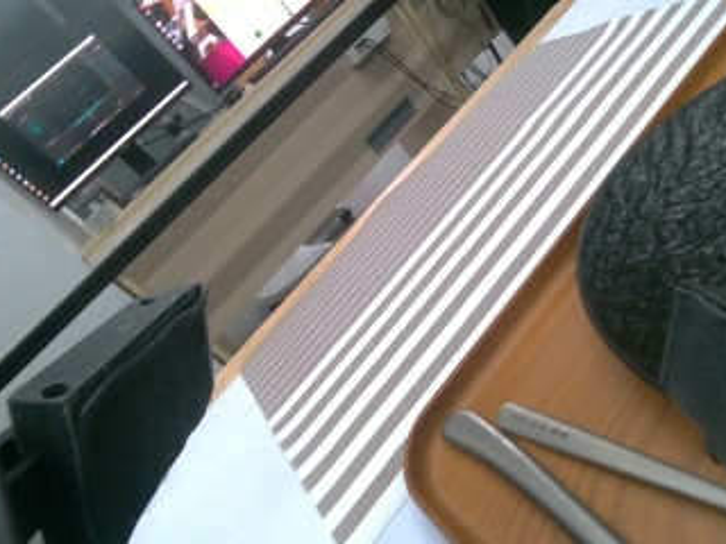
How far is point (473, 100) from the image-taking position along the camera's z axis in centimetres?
59.3

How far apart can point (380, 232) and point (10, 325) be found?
1152 millimetres

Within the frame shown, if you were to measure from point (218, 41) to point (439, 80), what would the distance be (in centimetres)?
73.6

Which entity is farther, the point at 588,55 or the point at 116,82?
the point at 116,82

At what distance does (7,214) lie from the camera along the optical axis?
116.9 cm

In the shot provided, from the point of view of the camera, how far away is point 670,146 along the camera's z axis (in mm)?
233

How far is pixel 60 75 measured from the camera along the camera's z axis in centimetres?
151.8

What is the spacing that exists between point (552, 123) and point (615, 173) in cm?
15.1

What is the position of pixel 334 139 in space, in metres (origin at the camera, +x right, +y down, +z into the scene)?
(-0.086, -0.410, 1.524)

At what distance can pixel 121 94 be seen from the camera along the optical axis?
158.7 cm

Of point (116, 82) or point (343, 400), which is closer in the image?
point (343, 400)

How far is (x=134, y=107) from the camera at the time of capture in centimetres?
160.9

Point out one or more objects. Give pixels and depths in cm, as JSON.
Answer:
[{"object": "utensil handles", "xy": [627, 461], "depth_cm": 16.3}]

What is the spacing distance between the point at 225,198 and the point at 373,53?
64.1 cm

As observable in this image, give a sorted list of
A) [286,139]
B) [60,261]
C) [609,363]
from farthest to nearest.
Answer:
[286,139] > [60,261] > [609,363]

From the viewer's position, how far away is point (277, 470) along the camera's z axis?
11.99 inches

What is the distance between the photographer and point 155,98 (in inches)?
64.09

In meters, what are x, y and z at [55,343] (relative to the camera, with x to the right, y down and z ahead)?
(-0.776, 0.181, 1.267)
